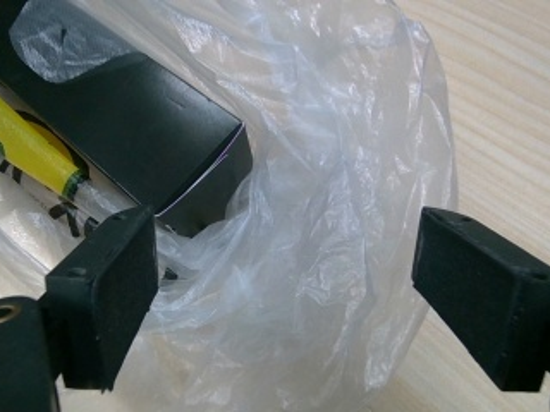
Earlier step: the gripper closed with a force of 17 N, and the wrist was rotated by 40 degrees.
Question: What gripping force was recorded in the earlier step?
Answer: The recorded gripping force was 17 N.

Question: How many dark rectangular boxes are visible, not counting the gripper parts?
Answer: One box.

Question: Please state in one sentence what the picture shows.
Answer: The picture shows a translucent plastic bag on a light wood-grain surface, with a dark box and a yellow item at the upper left, viewed between two black gripper fingers.

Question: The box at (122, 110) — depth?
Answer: 14.8 cm.

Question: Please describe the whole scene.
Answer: A crumpled, translucent plastic bag lies across a pale surface with a wood-grain pattern. A dark rectangular box and an item with yellow and black markings are at the upper left, partly covered by the bag. Black gripper parts extend into view from the left and right edges.

